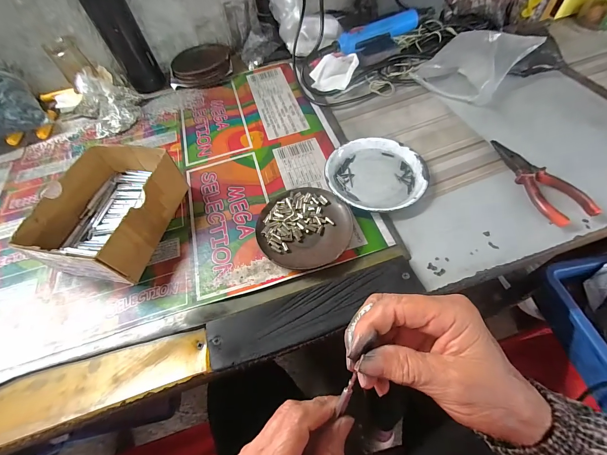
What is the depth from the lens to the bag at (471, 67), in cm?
48.3
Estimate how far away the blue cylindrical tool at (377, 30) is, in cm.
51.6
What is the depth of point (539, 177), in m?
0.35
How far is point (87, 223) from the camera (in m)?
0.32
